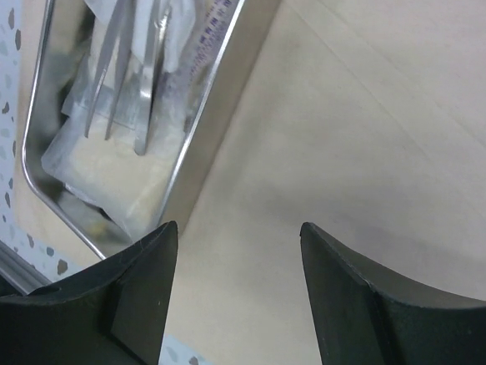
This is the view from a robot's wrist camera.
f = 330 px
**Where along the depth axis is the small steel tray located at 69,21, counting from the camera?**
247 mm

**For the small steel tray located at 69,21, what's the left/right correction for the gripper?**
Left: 130 mm

